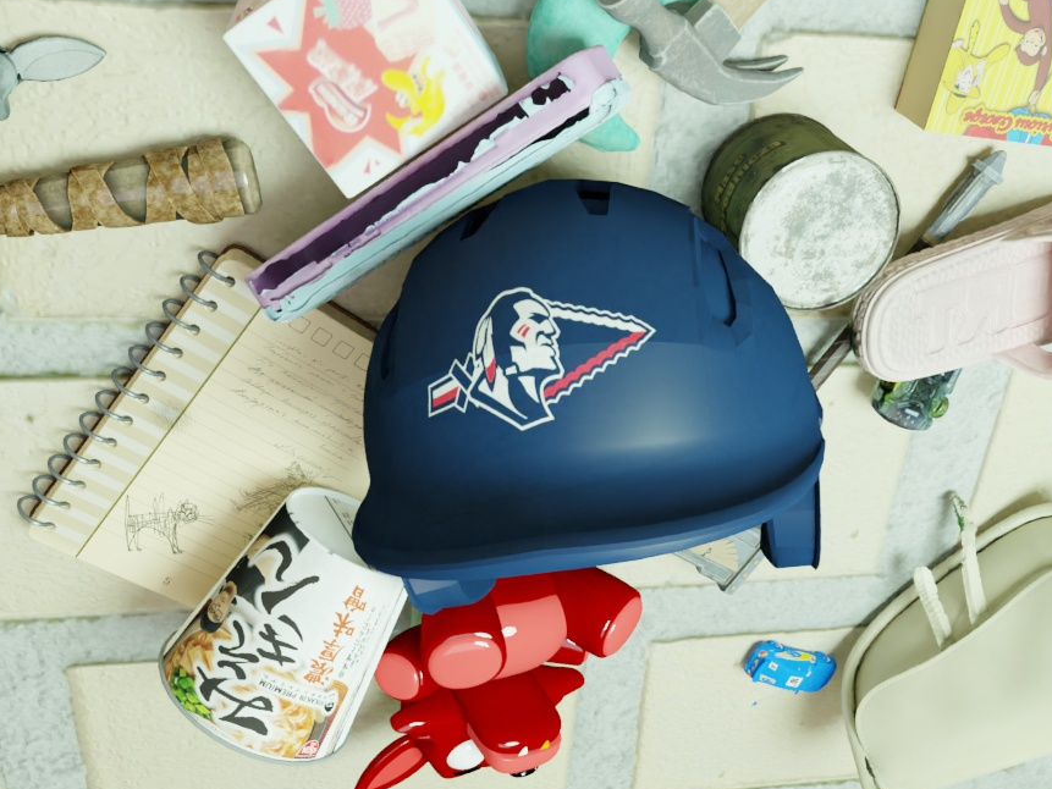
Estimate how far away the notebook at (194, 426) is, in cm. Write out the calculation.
Endpoints: (331, 305), (129, 582)
Physical size ≈ 20.4 cm
Size in the image = √((331 − 129)² + (582 − 305)²) = 343 px
Focal length ≈ 1120 px
Depth = focal length × physical size / size in the image = 1120 × 20.4 / 343 = 66.6 cm
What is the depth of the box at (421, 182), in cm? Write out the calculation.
Endpoints: (260, 306), (616, 68)
Physical size ≈ 21.3 cm
Size in the image = √((616 − 260)² + (306 − 68)²) = 428 px
Depth = focal length × physical size / size in the image = 1120 × 21.3 / 428 = 55.7 cm
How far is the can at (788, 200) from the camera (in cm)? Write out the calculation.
Endpoints: (732, 132), (869, 282)
Physical size ≈ 11.2 cm
Size in the image = √((869 − 732)² + (282 − 132)²) = 203 px
Depth = focal length × physical size / size in the image = 1120 × 11.2 / 203 = 61.8 cm
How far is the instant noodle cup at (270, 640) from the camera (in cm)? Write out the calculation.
Endpoints: (357, 501), (183, 712)
Physical size ≈ 16.1 cm
Size in the image = √((357 − 183)² + (712 − 501)²) = 273 px
Depth = focal length × physical size / size in the image = 1120 × 16.1 / 273 = 66.1 cm
